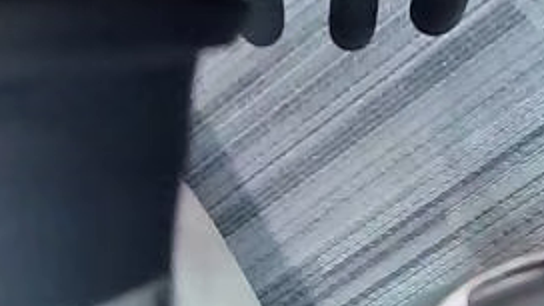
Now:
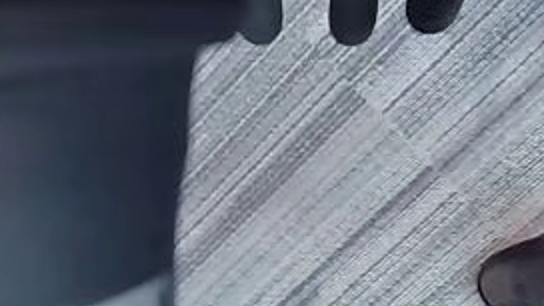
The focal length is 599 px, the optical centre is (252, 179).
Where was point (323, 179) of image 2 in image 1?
[470, 94]
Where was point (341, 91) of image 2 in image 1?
[501, 3]
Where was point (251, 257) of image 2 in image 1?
[376, 170]
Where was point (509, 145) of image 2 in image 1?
out of view
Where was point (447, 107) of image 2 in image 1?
out of view
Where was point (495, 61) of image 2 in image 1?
out of view
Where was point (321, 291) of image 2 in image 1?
[454, 212]
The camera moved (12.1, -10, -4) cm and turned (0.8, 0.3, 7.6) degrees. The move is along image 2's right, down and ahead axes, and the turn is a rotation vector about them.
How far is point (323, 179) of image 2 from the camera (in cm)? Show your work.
In image 1: (470, 94)
Lens distortion: small
Corrected for the turn = (470, 94) rotated by (-0.8, -0.3, -7.6) degrees = (453, 75)
Disparity in x = 453 - 323 = 130 px
Pixels from centre = 453 - 252 = 201 px
Depth = (focal length * move right - pixels from centre * move ahead) / disparity = (599 * 12.1 - 201 * (-4)) / 130 = (7247.9 - (-804)) / 130 = 8051.9 / 130 = 61.9 cm
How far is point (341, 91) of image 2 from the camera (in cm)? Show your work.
In image 1: (501, 3)
Lens distortion: small
Corrected for the turn = (501, 3) rotated by (-0.8, -0.3, -7.6) degrees = (472, -19)
Disparity in x = 472 - 341 = 131 px
Pixels from centre = 472 - 252 = 220 px
Depth = (focal length * move right - pixels from centre * move ahead) / disparity = (599 * 12.1 - 220 * (-4)) / 131 = (7247.9 - (-880)) / 131 = 8127.9 / 131 = 62.0 cm
